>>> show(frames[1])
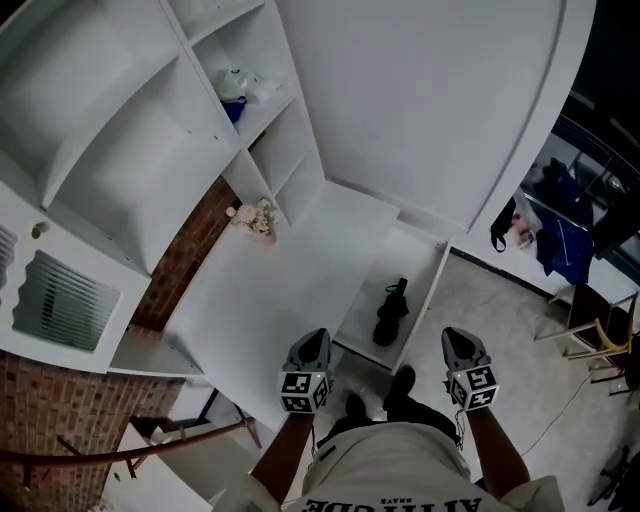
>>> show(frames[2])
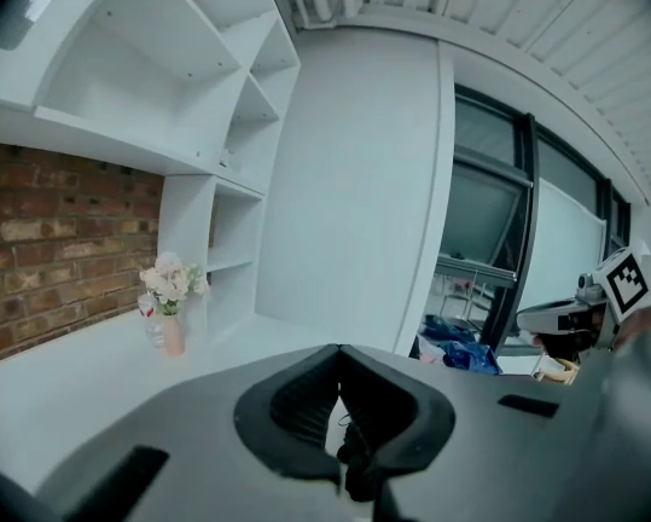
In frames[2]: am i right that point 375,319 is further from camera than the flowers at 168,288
yes
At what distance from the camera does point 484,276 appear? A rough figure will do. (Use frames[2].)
about 42 in
